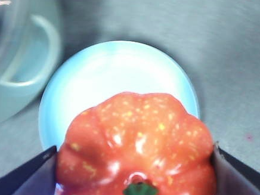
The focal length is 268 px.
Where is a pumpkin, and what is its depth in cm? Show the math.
Position in the image: (136, 161)
Endpoints: (57, 168), (213, 168)
Apparent size = 213 - 57 = 156 px
Physical size ≈ 7.0 cm
Distance from the camera = focal length · physical size / apparent size = 268 · 7.0 / 156 = 12.0 cm
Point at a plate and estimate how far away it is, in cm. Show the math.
Position in the image: (119, 87)
Endpoints: (41, 102), (185, 73)
Apparent size = √((185 - 41)² + (102 - 73)²) = 147 px
Physical size ≈ 18.8 cm
Distance from the camera = focal length · physical size / apparent size = 268 · 18.8 / 147 = 34.3 cm
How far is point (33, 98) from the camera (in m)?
0.341
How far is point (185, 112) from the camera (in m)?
0.131
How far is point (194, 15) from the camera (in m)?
0.371
